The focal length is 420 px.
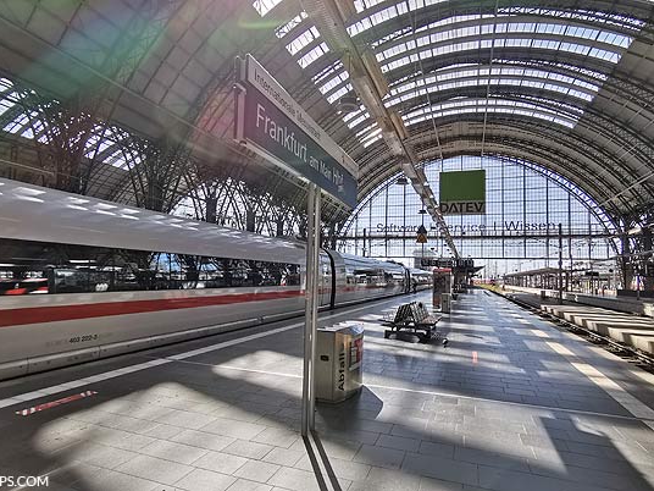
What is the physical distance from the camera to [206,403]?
17.9 ft

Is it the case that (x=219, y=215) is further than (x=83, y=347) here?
Yes

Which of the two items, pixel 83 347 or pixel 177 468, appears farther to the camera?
pixel 83 347

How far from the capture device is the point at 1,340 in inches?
244

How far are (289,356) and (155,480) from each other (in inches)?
207

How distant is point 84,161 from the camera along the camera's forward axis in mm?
30372

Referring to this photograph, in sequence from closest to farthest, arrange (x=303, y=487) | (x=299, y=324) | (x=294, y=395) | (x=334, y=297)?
(x=303, y=487), (x=294, y=395), (x=299, y=324), (x=334, y=297)

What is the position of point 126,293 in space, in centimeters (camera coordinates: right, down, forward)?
(-413, 99, 859)

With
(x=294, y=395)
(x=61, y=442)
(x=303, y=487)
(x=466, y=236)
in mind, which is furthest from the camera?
(x=466, y=236)

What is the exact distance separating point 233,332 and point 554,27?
26.1 meters

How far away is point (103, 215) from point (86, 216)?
494 millimetres

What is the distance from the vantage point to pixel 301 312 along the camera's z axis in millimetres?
17764

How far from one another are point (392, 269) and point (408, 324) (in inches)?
999

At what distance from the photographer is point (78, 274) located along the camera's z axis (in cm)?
757

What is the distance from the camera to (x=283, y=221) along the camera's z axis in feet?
138

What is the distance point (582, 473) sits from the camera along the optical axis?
150 inches

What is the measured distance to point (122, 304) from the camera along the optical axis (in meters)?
8.48

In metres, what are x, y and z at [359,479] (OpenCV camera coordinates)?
(0.27, 1.96, 3.53)

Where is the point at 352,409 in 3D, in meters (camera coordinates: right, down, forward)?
(0.31, 2.09, 5.38)

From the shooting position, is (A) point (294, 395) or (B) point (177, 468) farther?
(A) point (294, 395)

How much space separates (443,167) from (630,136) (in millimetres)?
24642

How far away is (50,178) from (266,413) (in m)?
21.0

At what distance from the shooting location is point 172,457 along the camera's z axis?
3867 millimetres
